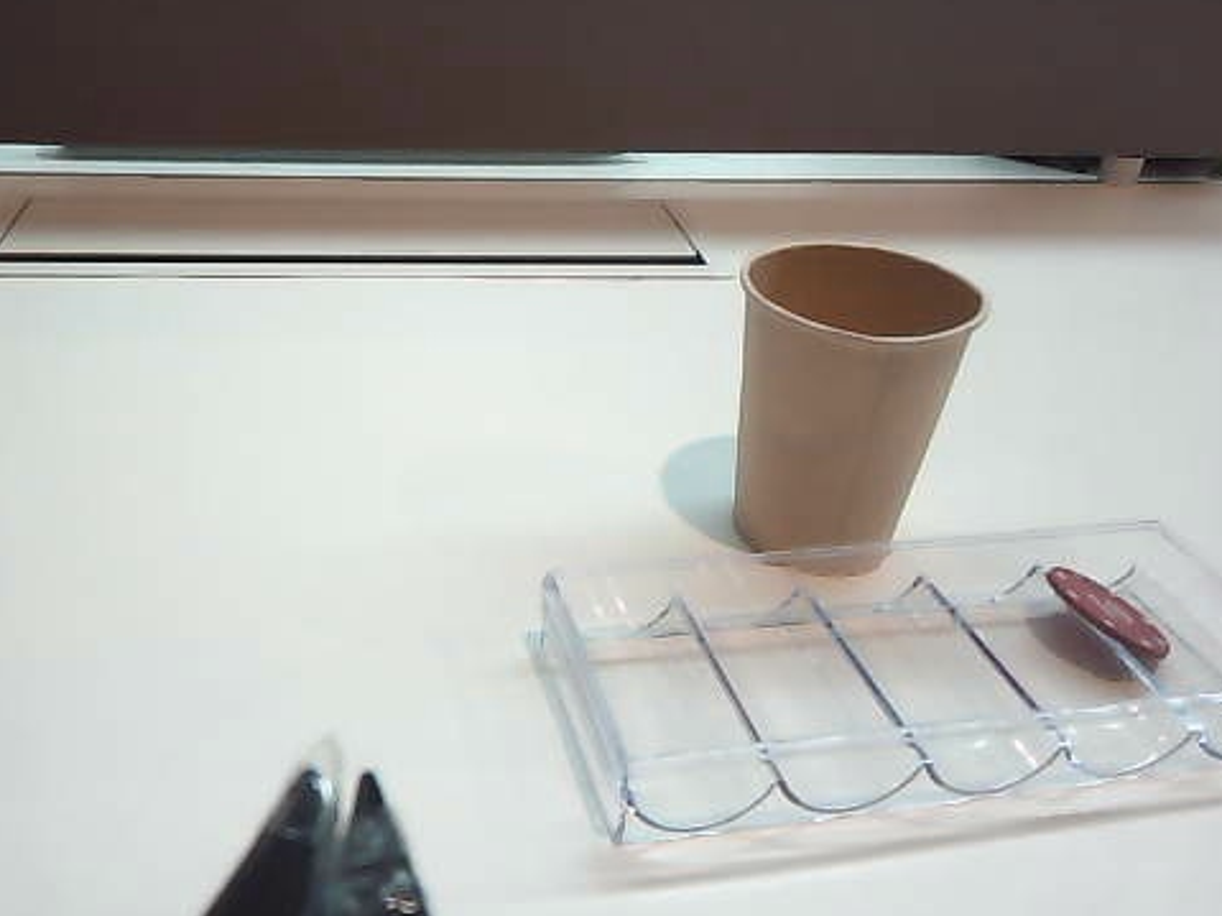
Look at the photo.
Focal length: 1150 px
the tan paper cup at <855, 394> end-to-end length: 10cm
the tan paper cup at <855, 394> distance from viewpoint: 34cm
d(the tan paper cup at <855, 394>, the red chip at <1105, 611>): 10cm
